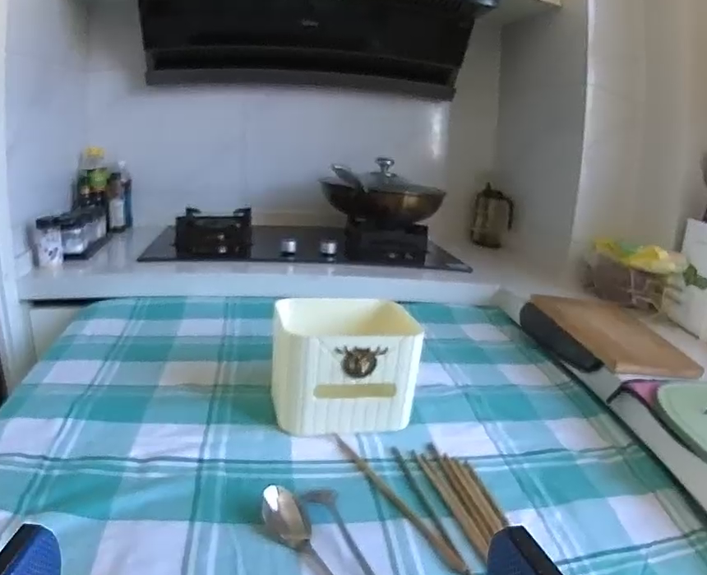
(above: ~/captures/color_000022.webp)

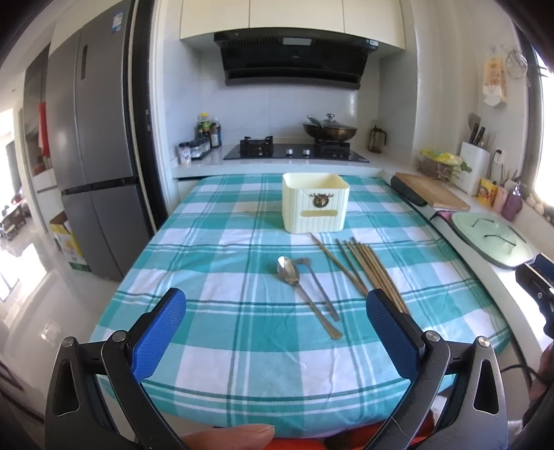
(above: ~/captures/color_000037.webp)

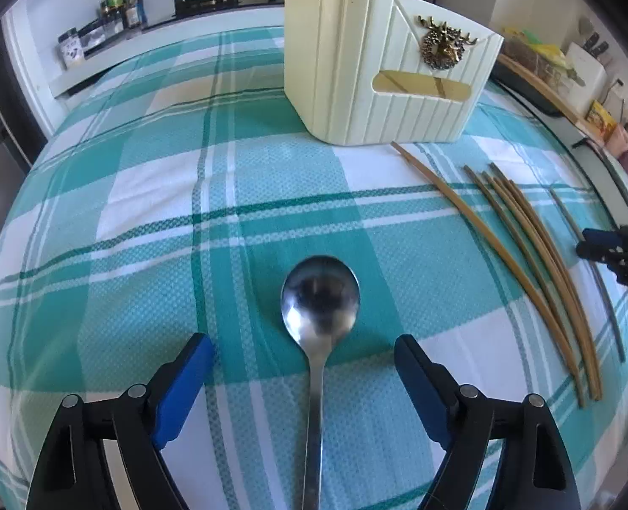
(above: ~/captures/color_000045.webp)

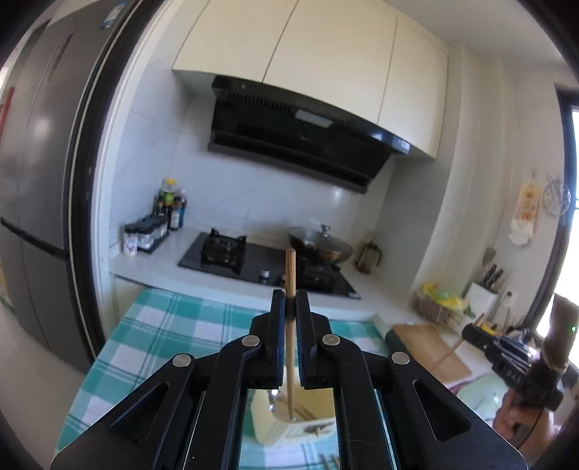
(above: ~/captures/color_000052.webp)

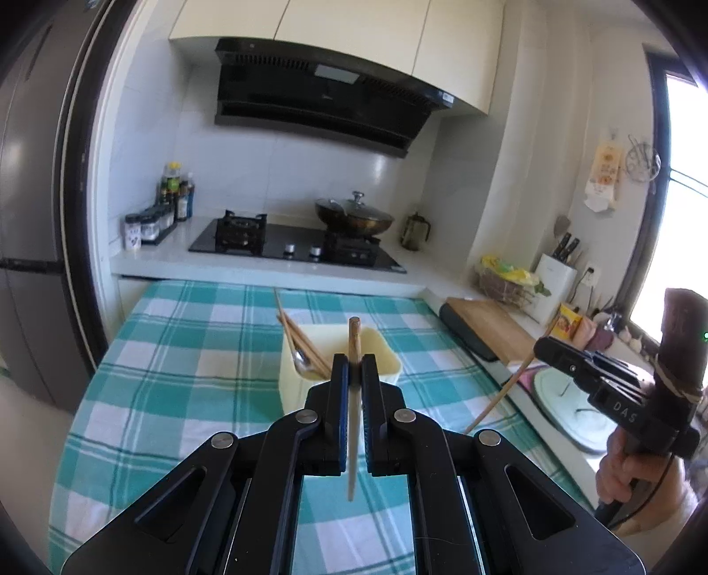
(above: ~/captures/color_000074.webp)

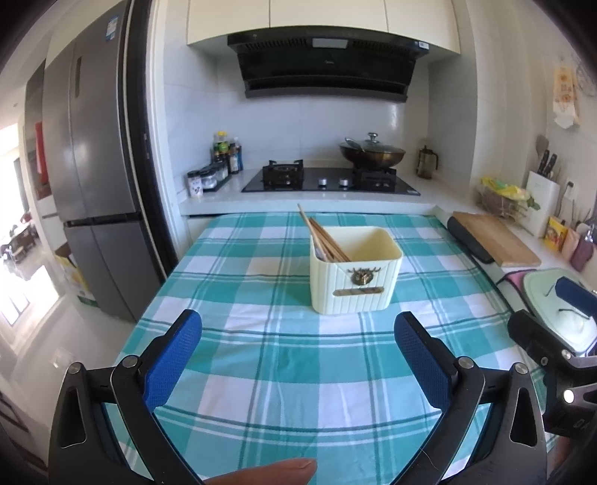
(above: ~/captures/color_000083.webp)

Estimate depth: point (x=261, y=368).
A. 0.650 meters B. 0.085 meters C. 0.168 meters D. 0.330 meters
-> D. 0.330 meters
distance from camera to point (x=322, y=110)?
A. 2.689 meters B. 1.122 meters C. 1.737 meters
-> B. 1.122 meters
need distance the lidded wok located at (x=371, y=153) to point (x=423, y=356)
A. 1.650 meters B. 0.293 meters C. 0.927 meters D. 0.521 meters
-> C. 0.927 meters
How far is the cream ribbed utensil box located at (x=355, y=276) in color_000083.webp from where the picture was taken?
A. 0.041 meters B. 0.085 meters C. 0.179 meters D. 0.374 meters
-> D. 0.374 meters
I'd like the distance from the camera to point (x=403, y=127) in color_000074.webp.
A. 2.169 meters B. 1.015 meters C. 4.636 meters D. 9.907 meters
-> B. 1.015 meters
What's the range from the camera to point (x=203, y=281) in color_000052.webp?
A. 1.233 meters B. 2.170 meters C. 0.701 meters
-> C. 0.701 meters
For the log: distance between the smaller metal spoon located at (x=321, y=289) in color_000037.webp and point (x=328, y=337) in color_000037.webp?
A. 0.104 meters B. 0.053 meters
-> A. 0.104 meters
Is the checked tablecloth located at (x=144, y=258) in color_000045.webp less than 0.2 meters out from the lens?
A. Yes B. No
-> A. Yes
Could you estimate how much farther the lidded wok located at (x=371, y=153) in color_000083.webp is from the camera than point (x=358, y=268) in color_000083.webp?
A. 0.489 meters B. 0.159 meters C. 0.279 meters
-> A. 0.489 meters
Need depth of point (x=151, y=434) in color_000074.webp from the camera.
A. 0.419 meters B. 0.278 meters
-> B. 0.278 meters
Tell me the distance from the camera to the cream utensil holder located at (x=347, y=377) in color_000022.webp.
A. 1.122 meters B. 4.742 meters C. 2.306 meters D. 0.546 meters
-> D. 0.546 meters
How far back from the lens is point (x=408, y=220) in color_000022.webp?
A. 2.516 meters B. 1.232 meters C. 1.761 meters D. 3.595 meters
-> B. 1.232 meters
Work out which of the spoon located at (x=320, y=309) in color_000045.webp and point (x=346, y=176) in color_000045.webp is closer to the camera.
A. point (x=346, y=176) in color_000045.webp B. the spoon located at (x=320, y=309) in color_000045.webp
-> B. the spoon located at (x=320, y=309) in color_000045.webp
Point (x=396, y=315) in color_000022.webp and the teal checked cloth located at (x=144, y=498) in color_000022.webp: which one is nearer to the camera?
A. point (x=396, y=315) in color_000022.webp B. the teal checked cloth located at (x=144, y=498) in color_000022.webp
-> B. the teal checked cloth located at (x=144, y=498) in color_000022.webp
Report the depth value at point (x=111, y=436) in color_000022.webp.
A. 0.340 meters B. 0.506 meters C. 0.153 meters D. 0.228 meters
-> B. 0.506 meters
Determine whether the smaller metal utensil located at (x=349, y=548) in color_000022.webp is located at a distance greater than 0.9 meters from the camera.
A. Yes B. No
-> B. No
